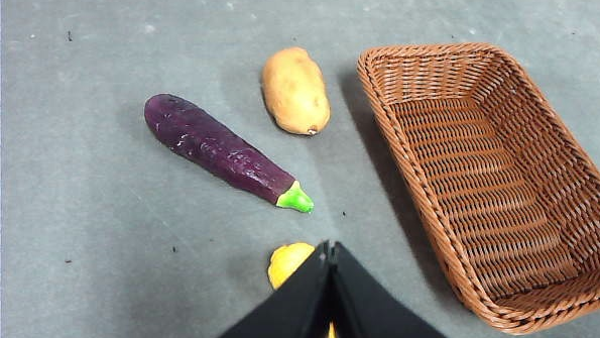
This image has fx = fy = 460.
Operator: Does the hand's line of travel pass the tan potato at a distance of 2cm or less?
Robot: No
Operator: From the jaws, how far left or right is the basket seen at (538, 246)?
Robot: Right by 19.5cm
Operator: Determine the left-right offset of the eggplant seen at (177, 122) from the fingertips.
Robot: Left by 13.0cm
Operator: What is the remaining forward travel for the fingers to reach the eggplant?
Robot: 26.3cm
Operator: Tool tip moves 20cm along its heading. Still short of the tan potato afterwards?
Robot: Yes
Operator: Ignoring left-right and up-down, how far ahead of the fingers along the gripper's pointing direction is the basket?
Robot: 26.1cm
